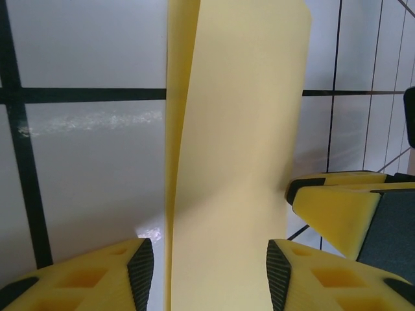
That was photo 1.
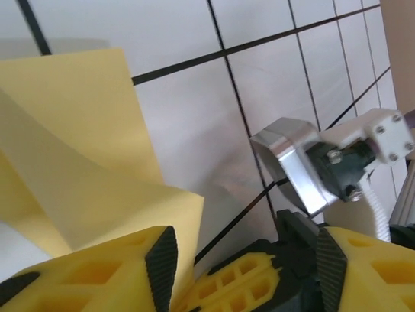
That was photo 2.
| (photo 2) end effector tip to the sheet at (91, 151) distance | 3.0in |
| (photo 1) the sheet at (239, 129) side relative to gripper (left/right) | right |
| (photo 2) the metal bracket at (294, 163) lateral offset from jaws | right 0.8in |
